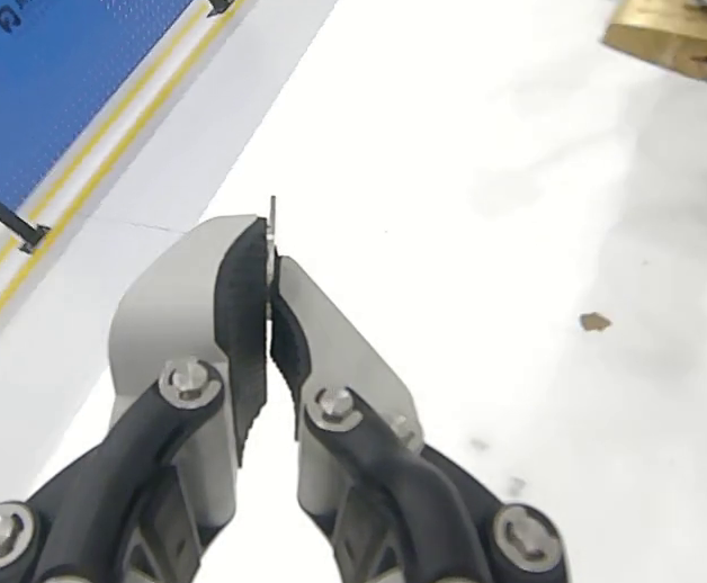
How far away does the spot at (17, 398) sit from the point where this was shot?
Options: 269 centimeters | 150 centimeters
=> 150 centimeters
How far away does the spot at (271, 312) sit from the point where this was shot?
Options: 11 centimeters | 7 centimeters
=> 11 centimeters
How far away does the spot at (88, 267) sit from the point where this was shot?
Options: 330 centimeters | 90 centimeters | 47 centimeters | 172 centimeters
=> 172 centimeters
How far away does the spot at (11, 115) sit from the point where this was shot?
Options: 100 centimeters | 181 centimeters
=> 181 centimeters
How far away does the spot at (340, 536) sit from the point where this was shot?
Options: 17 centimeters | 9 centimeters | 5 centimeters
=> 9 centimeters
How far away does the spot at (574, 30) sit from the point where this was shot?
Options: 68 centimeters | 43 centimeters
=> 43 centimeters
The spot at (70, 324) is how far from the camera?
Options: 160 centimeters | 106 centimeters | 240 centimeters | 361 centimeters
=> 160 centimeters
